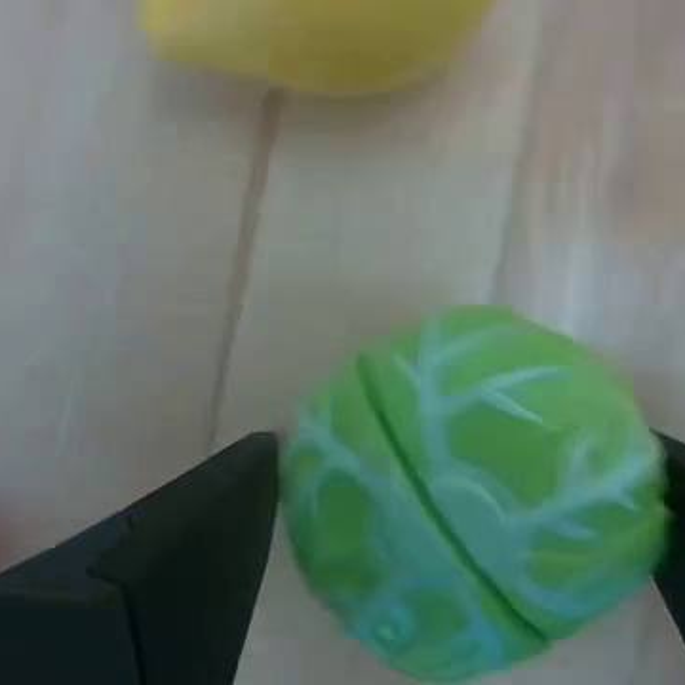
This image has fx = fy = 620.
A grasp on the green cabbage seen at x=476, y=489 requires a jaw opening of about 49 millimetres.
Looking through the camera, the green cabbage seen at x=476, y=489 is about 72 millimetres away.
